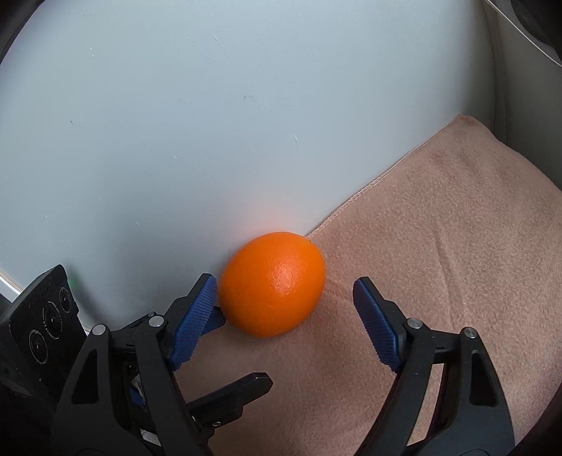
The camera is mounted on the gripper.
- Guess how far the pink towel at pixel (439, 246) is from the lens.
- 5 inches
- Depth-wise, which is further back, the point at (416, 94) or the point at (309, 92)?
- The point at (416, 94)
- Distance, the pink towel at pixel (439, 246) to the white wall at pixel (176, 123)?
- 7 inches
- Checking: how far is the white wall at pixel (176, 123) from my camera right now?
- 4 inches
